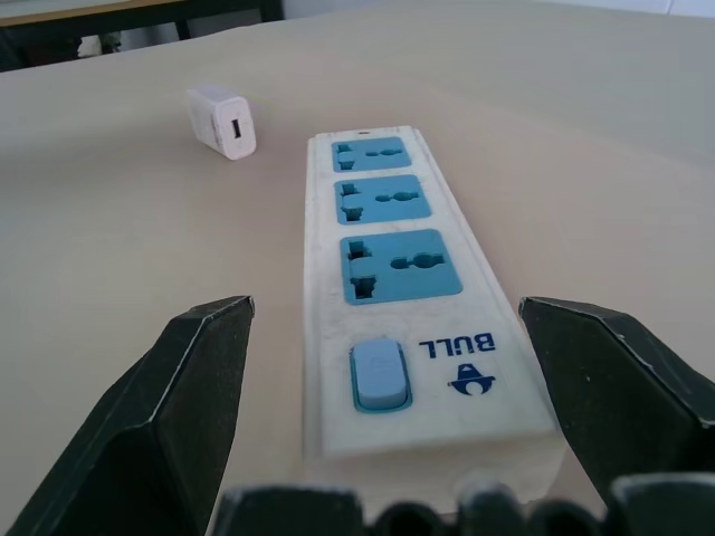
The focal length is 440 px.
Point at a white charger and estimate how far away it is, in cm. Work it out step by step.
Location: (222, 122)
Endpoints: (215, 88), (229, 158)
Span in pixels = √((229 - 215)² + (158 - 88)²) = 71 px
Actual span ≈ 4.5 cm
Distance = focal length × actual span / span in pixels = 440 × 4.5 / 71 = 27.9 cm
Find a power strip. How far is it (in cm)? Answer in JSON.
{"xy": [391, 286], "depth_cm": 12.5}
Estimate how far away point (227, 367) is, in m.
0.084
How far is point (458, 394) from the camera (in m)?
0.095
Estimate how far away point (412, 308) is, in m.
0.118
